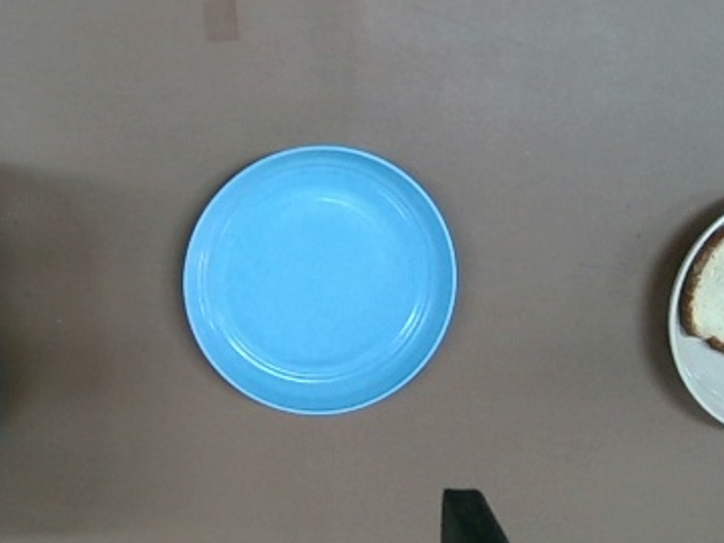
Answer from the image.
distance from camera to the spot at pixel (369, 129) (cm) = 57.7
the spot at pixel (149, 427) → the spot at pixel (682, 9) length (cm) = 51.2
the spot at pixel (654, 493)–the spot at pixel (441, 324) distance (cm) = 23.9
